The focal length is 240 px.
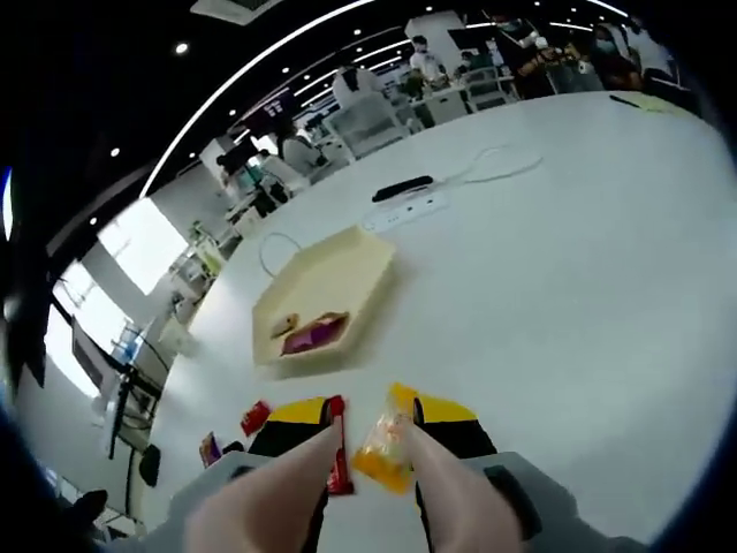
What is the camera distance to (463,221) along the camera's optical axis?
0.274m

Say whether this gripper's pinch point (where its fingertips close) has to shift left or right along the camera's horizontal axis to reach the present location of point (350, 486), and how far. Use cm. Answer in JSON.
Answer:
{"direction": "left", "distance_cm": 2.6}

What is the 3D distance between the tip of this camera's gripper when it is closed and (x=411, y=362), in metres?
0.061

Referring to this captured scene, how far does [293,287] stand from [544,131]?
0.583 metres

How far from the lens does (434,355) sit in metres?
0.180

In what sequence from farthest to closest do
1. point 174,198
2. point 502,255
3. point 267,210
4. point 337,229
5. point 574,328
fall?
point 174,198, point 267,210, point 337,229, point 502,255, point 574,328

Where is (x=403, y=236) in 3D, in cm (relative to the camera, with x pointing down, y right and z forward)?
(-6.4, 4.1, 31.4)

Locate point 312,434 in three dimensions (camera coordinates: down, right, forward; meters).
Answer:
(0.052, -0.021, 0.071)

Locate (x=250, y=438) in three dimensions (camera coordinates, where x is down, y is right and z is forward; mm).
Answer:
(162, -129, 197)

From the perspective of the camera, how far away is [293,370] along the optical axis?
0.244 metres

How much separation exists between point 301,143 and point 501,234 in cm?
186.6

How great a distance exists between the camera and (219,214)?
482.8 cm

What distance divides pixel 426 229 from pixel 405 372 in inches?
7.37

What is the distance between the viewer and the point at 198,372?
359mm

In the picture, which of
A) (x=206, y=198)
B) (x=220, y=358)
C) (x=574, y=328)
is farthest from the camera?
(x=206, y=198)

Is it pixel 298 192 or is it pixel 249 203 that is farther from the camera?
pixel 249 203

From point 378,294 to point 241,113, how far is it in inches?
246.28

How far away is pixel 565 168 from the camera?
0.784ft

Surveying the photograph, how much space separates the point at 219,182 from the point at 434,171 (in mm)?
6437

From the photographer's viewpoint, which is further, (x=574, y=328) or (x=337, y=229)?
(x=337, y=229)

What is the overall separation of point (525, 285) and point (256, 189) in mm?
4039

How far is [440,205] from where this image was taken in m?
0.323

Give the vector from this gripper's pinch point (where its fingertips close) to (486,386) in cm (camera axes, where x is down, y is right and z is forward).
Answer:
(1.3, 6.6, 1.4)

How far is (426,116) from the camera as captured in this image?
6.704 feet

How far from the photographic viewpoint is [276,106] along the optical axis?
1.906m

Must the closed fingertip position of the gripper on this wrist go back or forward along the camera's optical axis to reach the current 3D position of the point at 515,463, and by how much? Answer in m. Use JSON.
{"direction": "back", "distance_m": 0.079}

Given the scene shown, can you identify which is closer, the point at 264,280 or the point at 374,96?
the point at 264,280
